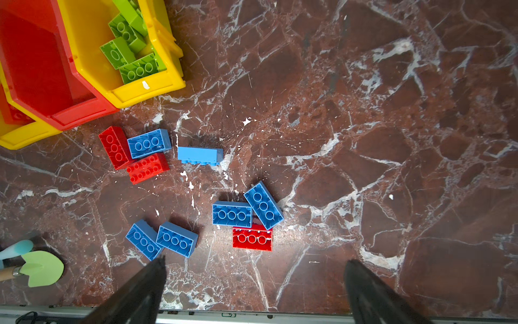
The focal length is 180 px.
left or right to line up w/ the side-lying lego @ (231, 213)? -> left
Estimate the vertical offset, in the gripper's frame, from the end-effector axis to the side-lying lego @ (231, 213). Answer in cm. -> 11.2 cm down
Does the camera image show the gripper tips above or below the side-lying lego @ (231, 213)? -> below
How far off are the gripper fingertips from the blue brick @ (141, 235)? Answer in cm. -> 30.7 cm
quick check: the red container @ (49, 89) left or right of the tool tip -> left
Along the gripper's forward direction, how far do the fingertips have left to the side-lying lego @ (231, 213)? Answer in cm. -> 16.8 cm
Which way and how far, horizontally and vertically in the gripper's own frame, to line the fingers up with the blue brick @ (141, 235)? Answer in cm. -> 19.2 cm left; 16.4 cm down
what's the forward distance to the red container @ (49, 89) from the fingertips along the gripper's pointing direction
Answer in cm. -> 27.0 cm
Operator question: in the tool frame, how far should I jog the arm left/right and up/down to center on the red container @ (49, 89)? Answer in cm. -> 33.9 cm left; 5.3 cm up
